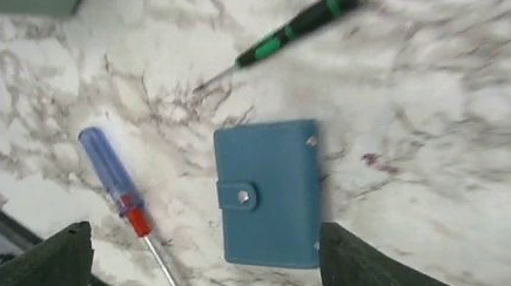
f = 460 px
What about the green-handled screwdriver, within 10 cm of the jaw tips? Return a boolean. false
